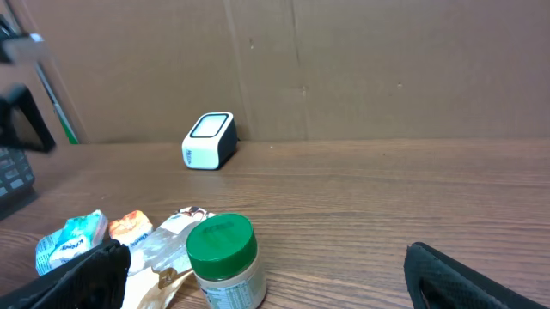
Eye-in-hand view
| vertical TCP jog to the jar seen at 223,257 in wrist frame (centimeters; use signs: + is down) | +11.1 |
